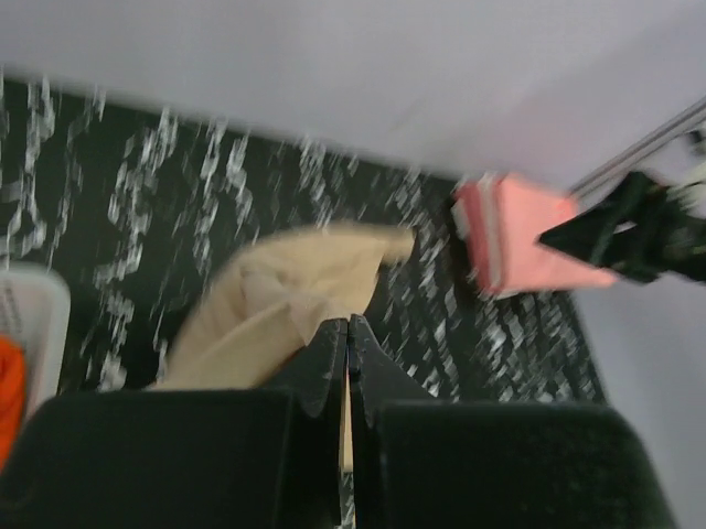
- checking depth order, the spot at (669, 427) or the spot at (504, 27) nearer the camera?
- The spot at (504, 27) is in front.
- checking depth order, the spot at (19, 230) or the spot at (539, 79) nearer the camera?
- The spot at (19, 230) is in front.
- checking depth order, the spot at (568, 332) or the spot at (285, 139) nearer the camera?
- The spot at (285, 139) is in front.
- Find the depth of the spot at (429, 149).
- Close to 82.0 centimetres.
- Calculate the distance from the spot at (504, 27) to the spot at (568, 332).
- Just about 59.4 centimetres.
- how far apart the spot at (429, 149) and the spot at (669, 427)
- Estimated: 68.0 centimetres.
